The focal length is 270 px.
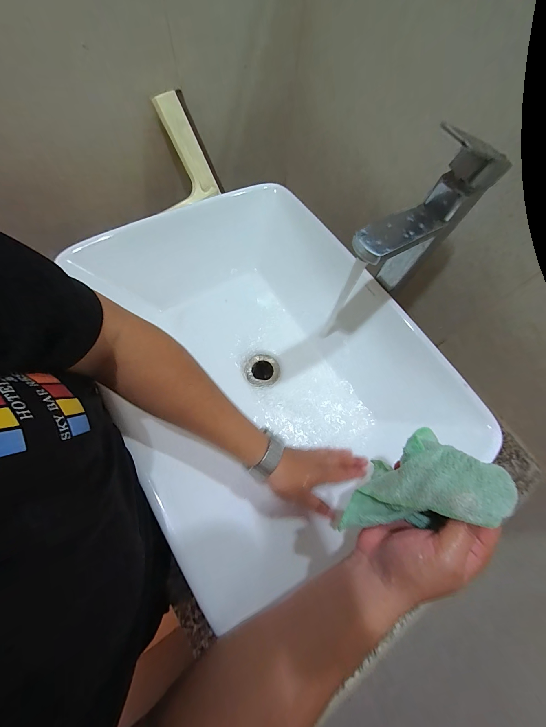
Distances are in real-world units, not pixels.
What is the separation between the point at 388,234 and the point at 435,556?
30.1cm

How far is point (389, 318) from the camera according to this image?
17.10 inches

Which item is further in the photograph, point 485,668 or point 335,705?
point 335,705

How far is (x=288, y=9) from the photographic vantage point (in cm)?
41.9

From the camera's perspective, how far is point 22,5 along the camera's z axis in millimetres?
292

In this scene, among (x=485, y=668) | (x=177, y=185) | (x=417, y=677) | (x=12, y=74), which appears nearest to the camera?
(x=485, y=668)

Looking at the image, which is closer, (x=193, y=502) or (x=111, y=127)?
(x=193, y=502)

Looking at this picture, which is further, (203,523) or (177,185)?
(177,185)

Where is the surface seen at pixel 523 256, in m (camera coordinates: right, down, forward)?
(0.330, -0.141, 0.354)

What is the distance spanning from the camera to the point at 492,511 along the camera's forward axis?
0.181 m

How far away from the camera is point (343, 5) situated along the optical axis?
40.6 centimetres

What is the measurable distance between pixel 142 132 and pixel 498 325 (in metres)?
0.656

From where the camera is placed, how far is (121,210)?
52.3 cm

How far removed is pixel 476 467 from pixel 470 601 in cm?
28.6

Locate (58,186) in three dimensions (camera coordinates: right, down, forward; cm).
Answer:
(-35.9, -29.6, 45.0)

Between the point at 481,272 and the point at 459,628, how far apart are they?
46.7 centimetres

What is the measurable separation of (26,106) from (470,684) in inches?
33.55

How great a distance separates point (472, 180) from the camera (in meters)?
0.279

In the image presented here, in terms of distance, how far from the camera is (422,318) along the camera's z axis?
522mm

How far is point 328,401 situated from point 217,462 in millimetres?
199

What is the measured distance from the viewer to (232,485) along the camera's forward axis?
371mm

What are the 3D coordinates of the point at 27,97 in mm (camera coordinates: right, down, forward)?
(-325, -353, 357)

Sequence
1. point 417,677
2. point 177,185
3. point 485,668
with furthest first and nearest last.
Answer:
point 177,185 → point 417,677 → point 485,668
